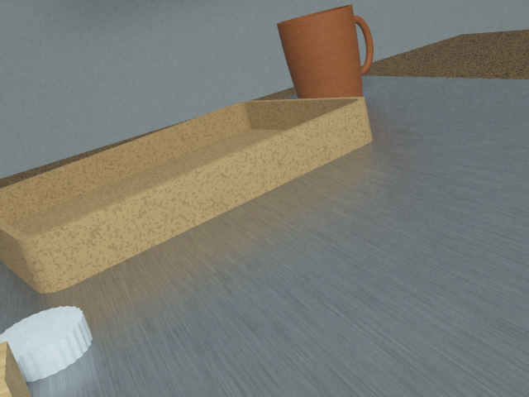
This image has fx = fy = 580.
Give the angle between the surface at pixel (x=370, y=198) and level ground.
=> 0 degrees
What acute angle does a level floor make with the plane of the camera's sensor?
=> 72 degrees
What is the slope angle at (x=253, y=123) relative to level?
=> 90 degrees
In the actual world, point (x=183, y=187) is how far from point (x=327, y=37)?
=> 34.5 centimeters
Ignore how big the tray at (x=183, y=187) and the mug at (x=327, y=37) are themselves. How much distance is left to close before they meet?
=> 7.5 centimeters
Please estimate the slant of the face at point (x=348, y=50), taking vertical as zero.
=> 3 degrees
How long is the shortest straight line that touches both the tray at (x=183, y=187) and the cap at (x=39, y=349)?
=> 6.1 centimeters
